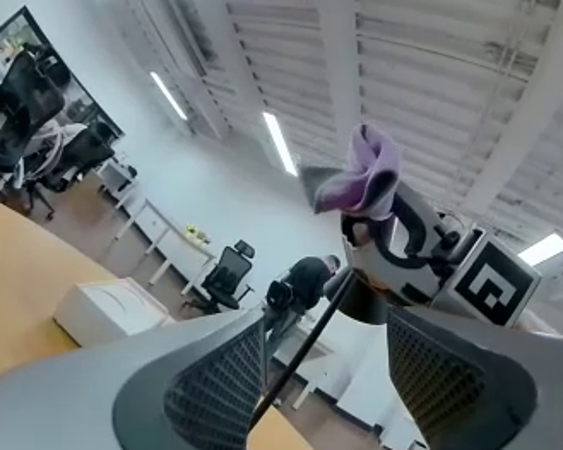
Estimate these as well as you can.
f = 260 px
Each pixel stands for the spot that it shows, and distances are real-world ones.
The Euclidean distance from pixel (221, 163) to pixel (413, 221) measures 16.0 ft.
Of pixel (517, 178) and pixel (185, 9), the lower depth value goes to pixel (517, 178).
Seen from the camera, pixel (199, 74) lies at a depth of 11.5 ft.
Pixel (349, 115) sits 7.9 ft from the camera.
The range from the camera to pixel (221, 163) is 15.7 ft.
From where the picture was taken, pixel (365, 94) is about 7.4 ft away.
The distance separating pixel (365, 94) and pixel (349, 115) is roughly 0.9 ft.
The real-world distance between pixel (517, 178) and pixel (185, 9) is approximately 14.7 ft.
